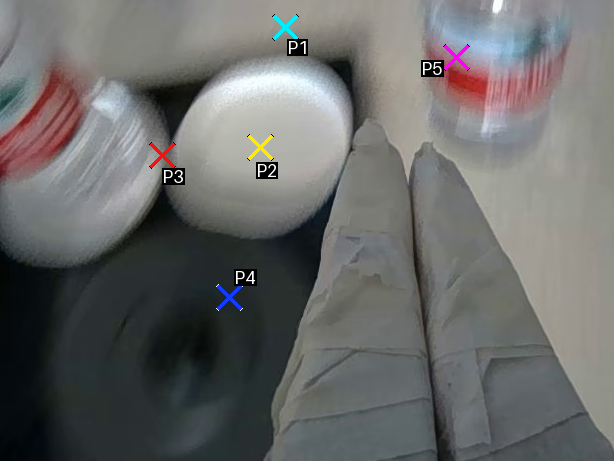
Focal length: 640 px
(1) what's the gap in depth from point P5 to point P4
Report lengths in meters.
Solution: 0.059 m
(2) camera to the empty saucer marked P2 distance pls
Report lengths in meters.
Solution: 0.351 m
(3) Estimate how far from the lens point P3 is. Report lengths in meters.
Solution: 0.362 m
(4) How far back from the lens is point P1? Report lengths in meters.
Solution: 0.389 m
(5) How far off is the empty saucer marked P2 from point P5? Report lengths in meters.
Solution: 0.134 m
